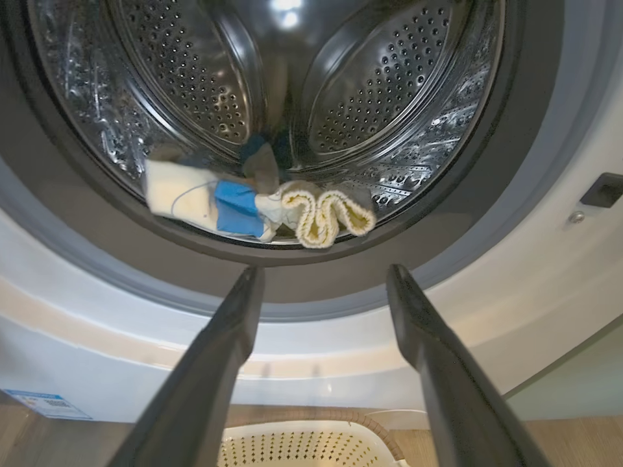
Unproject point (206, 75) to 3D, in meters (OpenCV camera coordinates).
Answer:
(-0.153, -0.231, 0.463)

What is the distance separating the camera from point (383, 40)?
0.430 m

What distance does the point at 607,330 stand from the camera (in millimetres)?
258

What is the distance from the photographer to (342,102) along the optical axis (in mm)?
495

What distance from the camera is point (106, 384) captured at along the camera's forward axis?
0.344 metres

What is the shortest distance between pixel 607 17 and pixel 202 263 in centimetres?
29.3

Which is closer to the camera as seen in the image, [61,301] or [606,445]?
[61,301]

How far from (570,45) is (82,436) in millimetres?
671

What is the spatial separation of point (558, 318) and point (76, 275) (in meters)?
0.369

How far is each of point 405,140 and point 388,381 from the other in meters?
0.352

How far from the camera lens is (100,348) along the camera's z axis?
0.931 ft

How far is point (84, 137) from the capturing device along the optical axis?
0.814 ft

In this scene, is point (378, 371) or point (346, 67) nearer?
point (378, 371)

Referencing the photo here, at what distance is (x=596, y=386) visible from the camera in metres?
0.371

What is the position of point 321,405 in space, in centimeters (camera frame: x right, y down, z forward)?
(1.2, 20.5, 38.2)

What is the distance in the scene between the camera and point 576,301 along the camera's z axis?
22.3cm

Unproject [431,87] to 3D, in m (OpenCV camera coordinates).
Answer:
(0.182, -0.222, 0.468)

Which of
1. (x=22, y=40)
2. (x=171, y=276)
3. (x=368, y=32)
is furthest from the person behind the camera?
(x=368, y=32)

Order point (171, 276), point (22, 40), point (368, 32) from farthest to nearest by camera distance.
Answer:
point (368, 32)
point (171, 276)
point (22, 40)

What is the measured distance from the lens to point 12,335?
0.267 metres

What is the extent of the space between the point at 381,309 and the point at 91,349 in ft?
0.831

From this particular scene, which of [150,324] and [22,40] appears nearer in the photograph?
[22,40]

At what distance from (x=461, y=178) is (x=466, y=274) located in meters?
0.075
